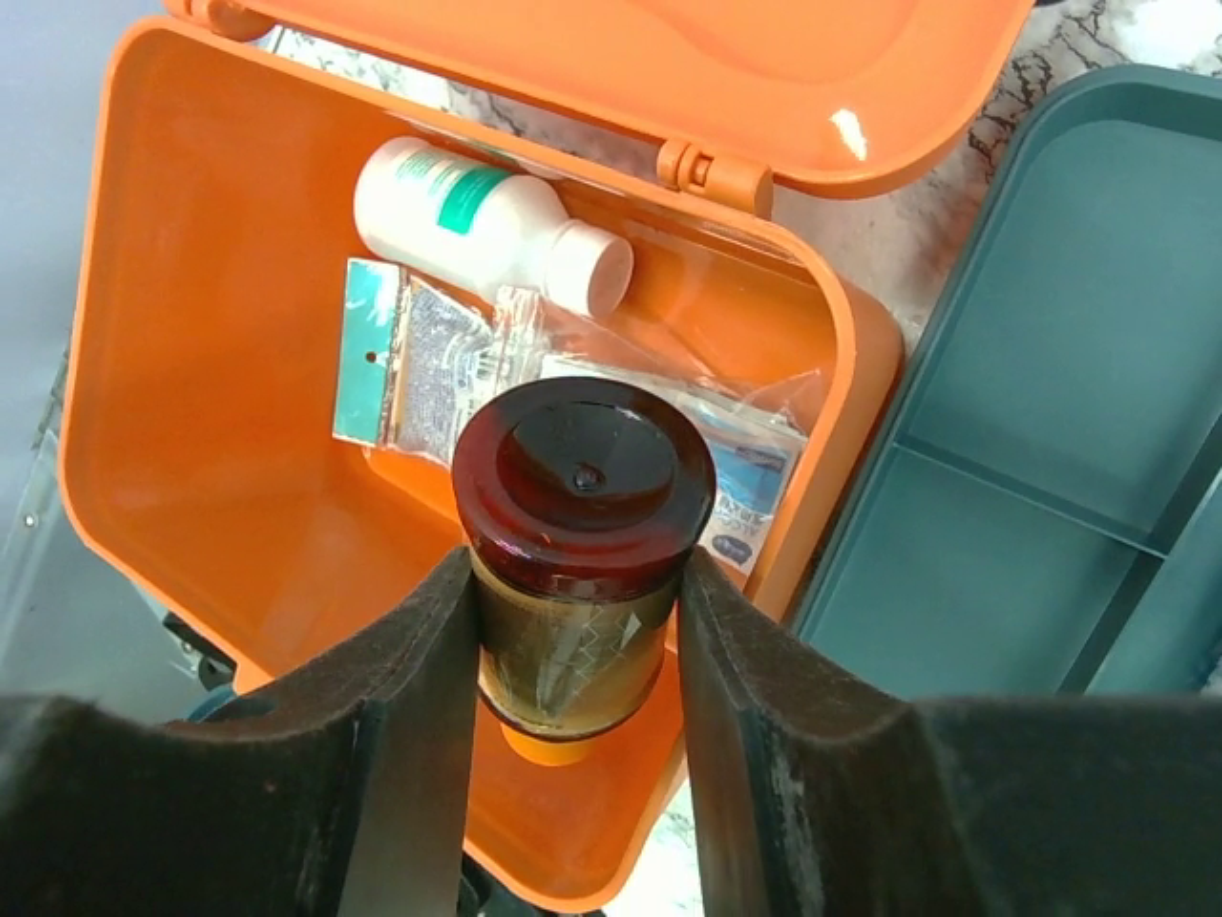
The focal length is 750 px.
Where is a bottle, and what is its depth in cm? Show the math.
Pixel: (472, 224)
Edges: (357, 189), (629, 278)
Apparent span = √((629 − 357)² + (278 − 189)²) = 286 px
Physical span ≈ 10.1 cm
Depth = focal length × physical span ÷ apparent span = 750 × 10.1 ÷ 286 = 26.5 cm
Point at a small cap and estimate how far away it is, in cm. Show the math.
Pixel: (587, 276)
Edges: (572, 310), (604, 232)
Apparent span = √((604 − 572)² + (310 − 232)²) = 84 px
Physical span ≈ 2.8 cm
Depth = focal length × physical span ÷ apparent span = 750 × 2.8 ÷ 84 = 25.0 cm
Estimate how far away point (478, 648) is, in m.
0.123
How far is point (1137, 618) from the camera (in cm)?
21.5
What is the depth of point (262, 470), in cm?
29.2
